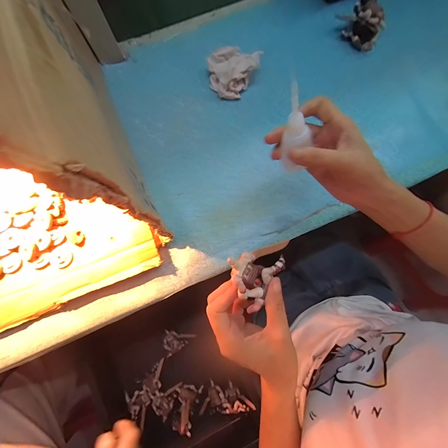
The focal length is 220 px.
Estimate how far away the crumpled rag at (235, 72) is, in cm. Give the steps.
Edges: (207, 65), (259, 65)
Actual span ≈ 8.4 cm
Apparent span = 259 - 207 = 52 px
Distance from the camera = focal length · actual span / apparent span = 220 · 8.4 / 52 = 35.5 cm
